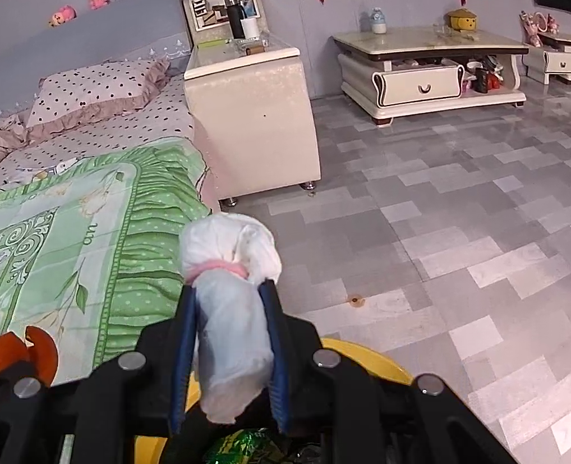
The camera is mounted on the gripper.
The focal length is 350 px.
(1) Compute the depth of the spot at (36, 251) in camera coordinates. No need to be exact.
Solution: Around 0.6 metres
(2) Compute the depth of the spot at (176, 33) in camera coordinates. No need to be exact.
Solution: Around 1.7 metres
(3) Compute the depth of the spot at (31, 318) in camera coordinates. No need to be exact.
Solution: Around 0.4 metres
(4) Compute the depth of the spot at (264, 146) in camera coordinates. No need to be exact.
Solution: Around 1.3 metres
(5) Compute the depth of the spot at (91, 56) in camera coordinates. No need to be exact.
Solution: Around 1.6 metres
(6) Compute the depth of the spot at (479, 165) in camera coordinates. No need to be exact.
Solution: Around 1.5 metres
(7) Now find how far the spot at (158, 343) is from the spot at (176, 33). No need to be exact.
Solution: Around 2.0 metres
